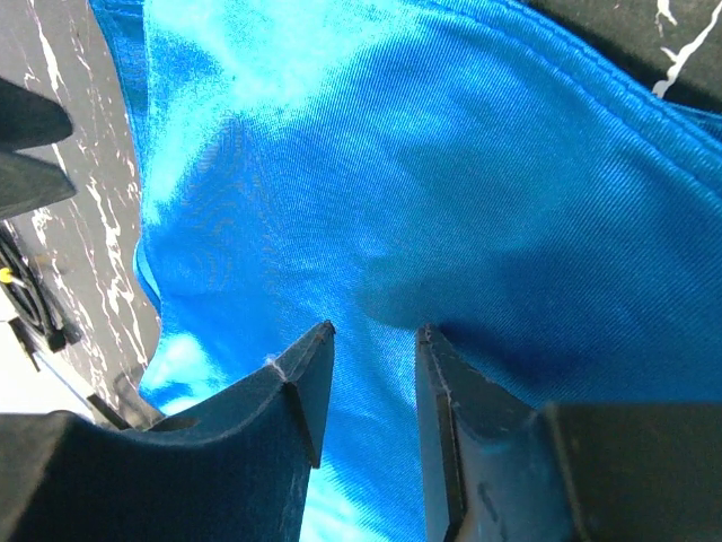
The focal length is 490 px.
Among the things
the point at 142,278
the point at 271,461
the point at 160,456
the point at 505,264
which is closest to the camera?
the point at 160,456

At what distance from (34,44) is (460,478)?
0.962 ft

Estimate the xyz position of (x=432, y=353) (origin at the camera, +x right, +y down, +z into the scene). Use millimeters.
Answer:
(17, 19, 114)

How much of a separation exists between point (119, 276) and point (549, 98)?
0.30 meters

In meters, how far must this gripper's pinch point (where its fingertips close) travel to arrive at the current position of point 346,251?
0.03

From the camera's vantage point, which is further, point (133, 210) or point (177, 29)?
point (133, 210)

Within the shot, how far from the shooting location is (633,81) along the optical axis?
8.3 centimetres

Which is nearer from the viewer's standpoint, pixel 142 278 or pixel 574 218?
pixel 574 218

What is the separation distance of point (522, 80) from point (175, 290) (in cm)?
19.1

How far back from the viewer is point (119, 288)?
1.094 feet

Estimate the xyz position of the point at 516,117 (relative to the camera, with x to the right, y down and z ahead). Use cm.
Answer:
(3.2, -3.2, 9.9)

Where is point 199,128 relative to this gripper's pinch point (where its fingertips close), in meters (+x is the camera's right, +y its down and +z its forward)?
(-0.055, -0.065, 0.013)

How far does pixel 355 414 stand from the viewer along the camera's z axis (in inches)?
7.68

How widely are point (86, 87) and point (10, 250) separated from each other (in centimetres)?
33.0

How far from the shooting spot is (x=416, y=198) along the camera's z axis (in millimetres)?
126

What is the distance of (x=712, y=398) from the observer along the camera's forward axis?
0.09 m

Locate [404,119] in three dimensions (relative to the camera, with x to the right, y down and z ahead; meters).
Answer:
(0.011, -0.036, 0.117)

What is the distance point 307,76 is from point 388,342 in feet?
0.28

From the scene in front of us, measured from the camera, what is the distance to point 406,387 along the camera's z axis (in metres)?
0.17

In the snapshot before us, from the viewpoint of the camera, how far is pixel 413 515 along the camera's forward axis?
197 millimetres

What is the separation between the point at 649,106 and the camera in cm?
8.1

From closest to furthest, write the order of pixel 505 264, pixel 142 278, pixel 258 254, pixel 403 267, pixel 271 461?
pixel 271 461, pixel 505 264, pixel 403 267, pixel 258 254, pixel 142 278

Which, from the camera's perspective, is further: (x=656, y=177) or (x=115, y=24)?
(x=115, y=24)

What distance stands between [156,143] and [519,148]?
140mm

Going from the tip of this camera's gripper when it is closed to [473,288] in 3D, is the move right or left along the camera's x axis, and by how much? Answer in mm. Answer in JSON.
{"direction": "right", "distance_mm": 26}

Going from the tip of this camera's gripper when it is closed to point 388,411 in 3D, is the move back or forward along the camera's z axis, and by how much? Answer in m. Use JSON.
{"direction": "forward", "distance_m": 0.029}

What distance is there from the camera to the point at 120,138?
23.7 centimetres
